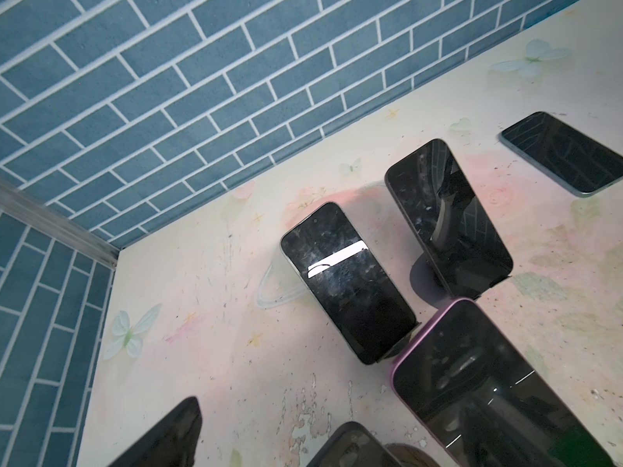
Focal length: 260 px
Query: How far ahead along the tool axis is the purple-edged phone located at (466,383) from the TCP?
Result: 45 mm
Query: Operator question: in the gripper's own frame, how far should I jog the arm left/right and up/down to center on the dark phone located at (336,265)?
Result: Right by 11 mm and down by 36 mm
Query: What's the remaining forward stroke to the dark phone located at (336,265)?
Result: 165 mm
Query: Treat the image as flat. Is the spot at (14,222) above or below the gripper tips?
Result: Above
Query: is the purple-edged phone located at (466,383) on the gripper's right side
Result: Yes
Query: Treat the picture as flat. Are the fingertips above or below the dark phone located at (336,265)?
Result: Below
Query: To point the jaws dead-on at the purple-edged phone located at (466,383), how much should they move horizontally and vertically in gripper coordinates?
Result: Right by 84 mm and down by 46 mm
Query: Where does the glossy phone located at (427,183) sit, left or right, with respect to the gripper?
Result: Right
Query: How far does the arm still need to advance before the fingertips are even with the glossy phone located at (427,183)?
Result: 201 mm
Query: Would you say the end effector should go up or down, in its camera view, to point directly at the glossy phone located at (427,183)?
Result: Up
